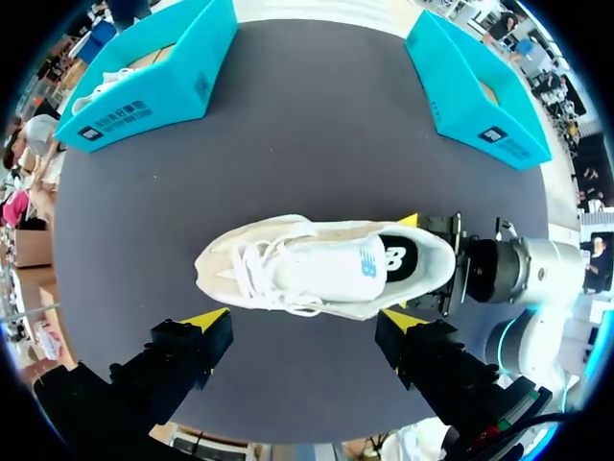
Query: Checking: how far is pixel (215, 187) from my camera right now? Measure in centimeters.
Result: roughly 26.1 centimeters
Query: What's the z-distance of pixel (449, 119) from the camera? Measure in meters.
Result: roughly 0.240 meters
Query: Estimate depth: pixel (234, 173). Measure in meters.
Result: roughly 0.263 meters
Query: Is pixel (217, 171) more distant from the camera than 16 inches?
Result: no
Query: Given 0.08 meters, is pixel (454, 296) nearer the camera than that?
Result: no
